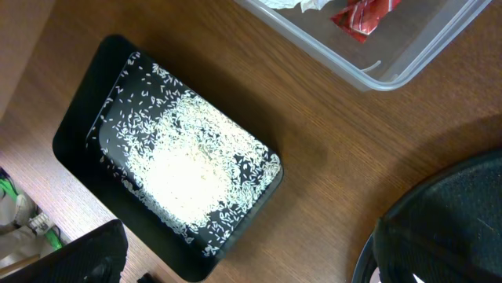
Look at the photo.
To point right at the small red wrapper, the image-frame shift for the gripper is up.
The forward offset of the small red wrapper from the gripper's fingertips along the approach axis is 7.7 inches.
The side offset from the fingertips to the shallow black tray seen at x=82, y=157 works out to 9.6 inches to the left.
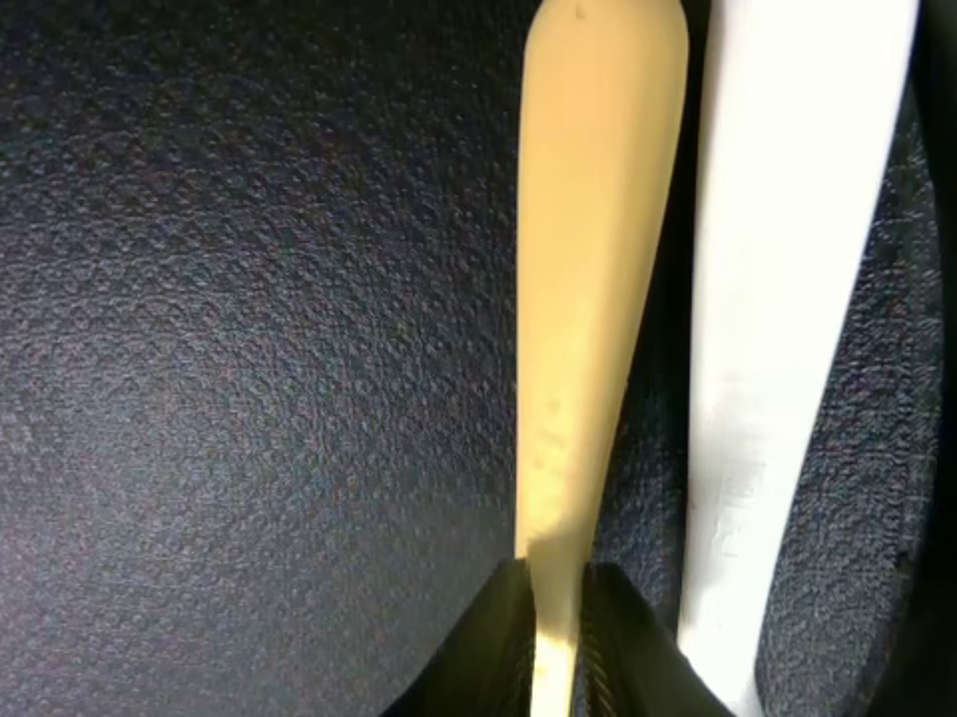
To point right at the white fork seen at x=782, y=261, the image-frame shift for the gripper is up.
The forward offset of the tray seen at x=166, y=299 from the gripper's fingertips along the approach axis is 1.3 inches.
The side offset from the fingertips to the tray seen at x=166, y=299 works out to 2.6 inches to the left.
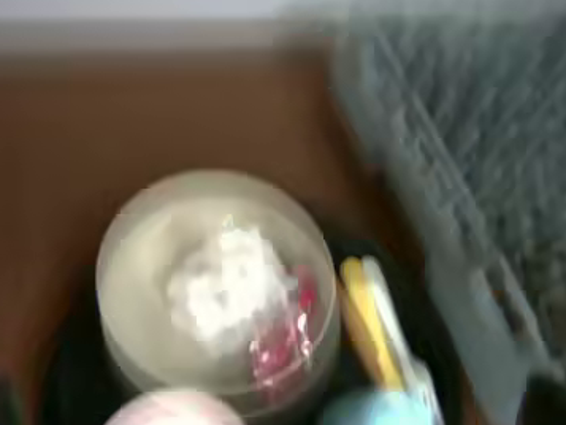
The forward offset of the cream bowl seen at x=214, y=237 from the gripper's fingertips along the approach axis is 14.4 inches.
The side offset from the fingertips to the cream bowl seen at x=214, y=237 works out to 2.3 inches to the left.
